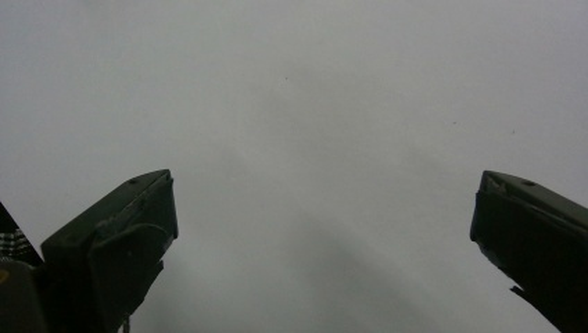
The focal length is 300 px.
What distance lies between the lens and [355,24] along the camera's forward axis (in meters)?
0.21

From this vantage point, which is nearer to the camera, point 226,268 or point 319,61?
point 226,268

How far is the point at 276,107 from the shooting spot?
0.18 m

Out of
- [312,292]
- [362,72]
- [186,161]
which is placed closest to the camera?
[312,292]

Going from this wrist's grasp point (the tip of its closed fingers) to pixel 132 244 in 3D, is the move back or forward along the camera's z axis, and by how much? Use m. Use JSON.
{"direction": "back", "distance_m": 0.046}

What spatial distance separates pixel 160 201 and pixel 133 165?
0.09m

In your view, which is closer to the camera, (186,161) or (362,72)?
(186,161)

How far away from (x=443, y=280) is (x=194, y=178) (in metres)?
0.13

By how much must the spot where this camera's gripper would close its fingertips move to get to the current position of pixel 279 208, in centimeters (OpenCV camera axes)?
(-1.6, 1.3, 4.0)

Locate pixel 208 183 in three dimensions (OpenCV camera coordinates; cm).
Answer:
(-4.4, 0.9, 15.7)

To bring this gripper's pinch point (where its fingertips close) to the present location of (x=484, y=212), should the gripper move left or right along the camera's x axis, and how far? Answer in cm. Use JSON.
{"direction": "right", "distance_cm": 4.3}

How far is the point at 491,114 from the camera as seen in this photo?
17.8 centimetres

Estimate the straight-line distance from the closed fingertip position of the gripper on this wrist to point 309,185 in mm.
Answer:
45

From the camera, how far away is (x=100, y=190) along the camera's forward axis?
15.4 centimetres

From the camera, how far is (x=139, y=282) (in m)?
0.07

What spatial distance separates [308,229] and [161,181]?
84mm

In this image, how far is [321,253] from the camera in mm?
144

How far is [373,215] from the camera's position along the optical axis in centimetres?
15.2

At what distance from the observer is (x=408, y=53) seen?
0.644 feet

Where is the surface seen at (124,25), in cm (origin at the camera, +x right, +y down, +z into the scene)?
(-11.4, -9.6, 20.2)

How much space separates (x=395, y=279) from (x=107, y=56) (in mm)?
213

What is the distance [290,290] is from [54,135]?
15.4 cm

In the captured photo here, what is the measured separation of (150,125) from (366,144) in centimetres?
12.3

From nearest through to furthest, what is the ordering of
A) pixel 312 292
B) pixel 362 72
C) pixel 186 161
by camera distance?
pixel 312 292, pixel 186 161, pixel 362 72

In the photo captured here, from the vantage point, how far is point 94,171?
158mm

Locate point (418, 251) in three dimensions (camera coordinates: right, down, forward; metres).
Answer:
(0.061, 0.041, 0.145)

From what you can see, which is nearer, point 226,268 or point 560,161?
point 226,268
